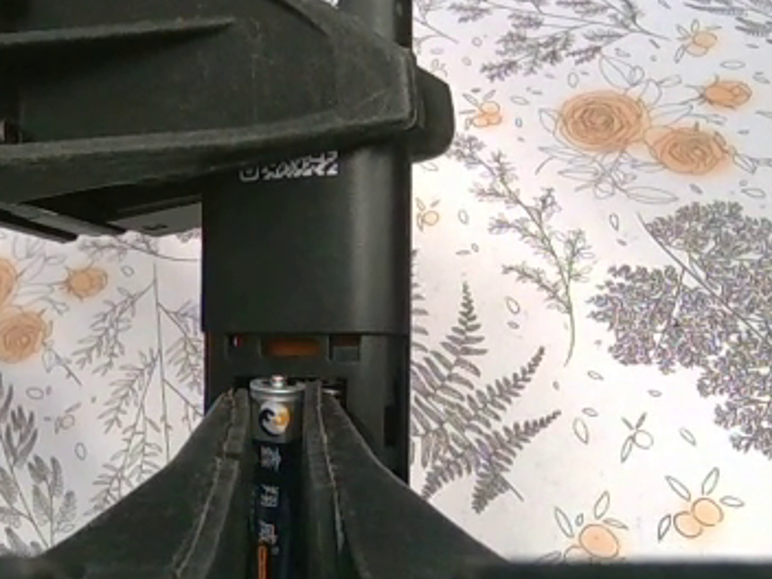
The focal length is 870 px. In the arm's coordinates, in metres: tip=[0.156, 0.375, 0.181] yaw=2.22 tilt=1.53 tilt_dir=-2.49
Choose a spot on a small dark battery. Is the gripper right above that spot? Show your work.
Small dark battery: pixel (277, 398)
Where the gripper would land: (277, 414)
Gap right in the picture ~ 0.002 m
Gap up in the picture ~ -0.003 m
Picture right, in the arm's axes = (cos(yaw), sin(yaw)) = (cos(2.22), sin(2.22)) = (-0.605, 0.797)
Picture up, in the arm's axes = (-sin(yaw), cos(yaw)) = (-0.797, -0.605)
Move = gap right * picture right + gap up * picture up = 0.002 * (-0.605, 0.797) + (-0.003) * (-0.797, -0.605) = (0.001, 0.003) m
New position = tip + move = (0.156, 0.375) + (0.001, 0.003) = (0.157, 0.378) m
Distance to move = sqrt(0.001**2 + 0.003**2) = 0.003 m
Lined up (within 0.02 m)? 0.003 < 0.02, so yes
